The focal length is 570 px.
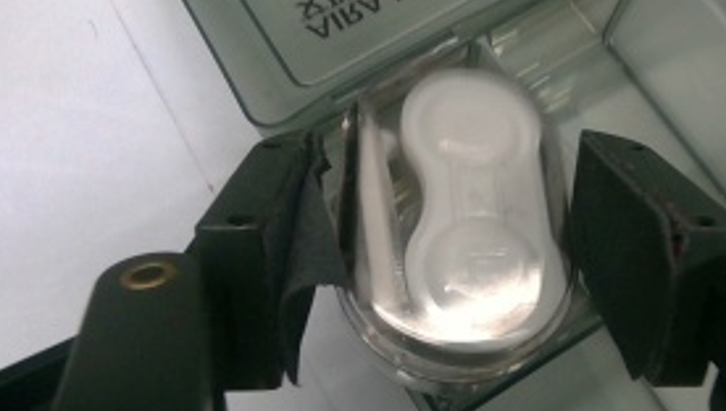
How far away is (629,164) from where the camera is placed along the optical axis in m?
0.091

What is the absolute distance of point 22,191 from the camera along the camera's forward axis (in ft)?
0.557

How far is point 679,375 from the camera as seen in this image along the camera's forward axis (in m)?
0.081

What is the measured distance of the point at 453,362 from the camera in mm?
95

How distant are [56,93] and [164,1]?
0.042m

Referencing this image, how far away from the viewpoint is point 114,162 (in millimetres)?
169

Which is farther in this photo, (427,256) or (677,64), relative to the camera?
(677,64)

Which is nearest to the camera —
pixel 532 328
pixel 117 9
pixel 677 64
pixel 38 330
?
pixel 532 328

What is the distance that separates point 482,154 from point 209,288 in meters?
0.053

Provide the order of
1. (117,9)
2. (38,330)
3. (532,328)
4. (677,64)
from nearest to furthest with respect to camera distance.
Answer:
(532,328), (677,64), (38,330), (117,9)

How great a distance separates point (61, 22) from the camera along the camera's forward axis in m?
0.184

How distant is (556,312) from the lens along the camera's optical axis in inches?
3.80

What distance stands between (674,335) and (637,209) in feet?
0.063

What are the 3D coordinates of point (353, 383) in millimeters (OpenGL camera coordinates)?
(-2, -45, -146)

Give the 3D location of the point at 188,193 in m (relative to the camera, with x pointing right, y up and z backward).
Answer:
(-0.048, 0.003, -0.165)

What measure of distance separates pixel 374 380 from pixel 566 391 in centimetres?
4.8

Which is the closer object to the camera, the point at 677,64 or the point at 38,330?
the point at 677,64

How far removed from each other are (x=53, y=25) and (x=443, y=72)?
13.2 centimetres

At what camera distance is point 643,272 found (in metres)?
0.082

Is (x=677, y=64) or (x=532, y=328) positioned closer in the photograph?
(x=532, y=328)

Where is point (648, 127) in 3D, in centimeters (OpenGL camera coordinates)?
(8.1, 2.2, -15.4)

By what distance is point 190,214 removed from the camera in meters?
0.163
